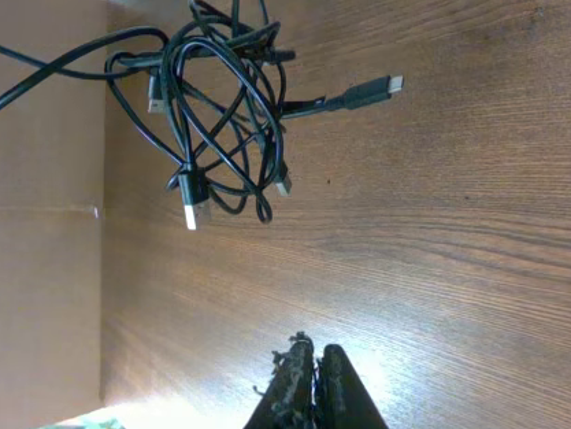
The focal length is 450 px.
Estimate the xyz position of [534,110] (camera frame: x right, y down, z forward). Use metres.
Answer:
(0.155, -0.065, 0.262)

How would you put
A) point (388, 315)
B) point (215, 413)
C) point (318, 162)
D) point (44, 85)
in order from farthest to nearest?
point (44, 85), point (215, 413), point (318, 162), point (388, 315)

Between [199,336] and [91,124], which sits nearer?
[199,336]

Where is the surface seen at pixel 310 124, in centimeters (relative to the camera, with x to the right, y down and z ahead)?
(2.4, -8.7, 42.7)

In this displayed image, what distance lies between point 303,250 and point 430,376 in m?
0.166

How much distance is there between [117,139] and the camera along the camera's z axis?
33.69 inches

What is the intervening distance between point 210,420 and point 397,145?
0.434 meters

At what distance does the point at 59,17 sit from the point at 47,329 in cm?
58.2

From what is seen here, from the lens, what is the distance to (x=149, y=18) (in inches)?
28.95

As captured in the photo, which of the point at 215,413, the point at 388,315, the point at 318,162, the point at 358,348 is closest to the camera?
the point at 388,315

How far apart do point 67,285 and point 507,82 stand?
85.8 cm

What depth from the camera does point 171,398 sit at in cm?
67.2

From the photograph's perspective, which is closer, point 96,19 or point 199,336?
point 199,336

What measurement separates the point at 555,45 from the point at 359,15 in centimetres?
17.4

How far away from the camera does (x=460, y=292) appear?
30.4 centimetres

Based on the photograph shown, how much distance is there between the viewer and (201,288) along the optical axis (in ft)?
1.956

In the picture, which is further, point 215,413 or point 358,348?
point 215,413

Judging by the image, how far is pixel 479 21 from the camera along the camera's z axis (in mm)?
290

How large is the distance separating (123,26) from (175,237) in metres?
0.439

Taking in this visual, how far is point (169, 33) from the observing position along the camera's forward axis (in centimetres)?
67.8

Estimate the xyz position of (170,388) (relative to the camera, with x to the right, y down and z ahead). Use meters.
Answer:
(-0.167, 0.255, 0.672)

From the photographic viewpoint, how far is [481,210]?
0.291 m

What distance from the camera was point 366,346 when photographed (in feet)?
1.226
